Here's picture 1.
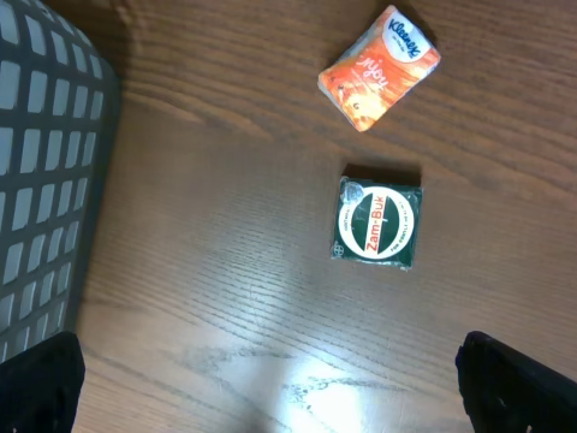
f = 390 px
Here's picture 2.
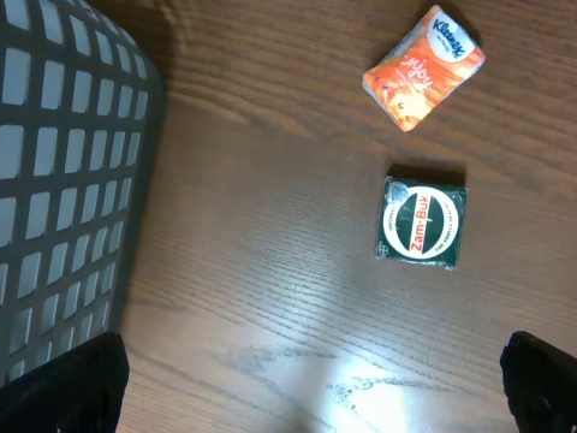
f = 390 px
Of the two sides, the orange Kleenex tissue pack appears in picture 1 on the right.
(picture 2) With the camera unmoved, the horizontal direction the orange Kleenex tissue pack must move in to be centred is left.
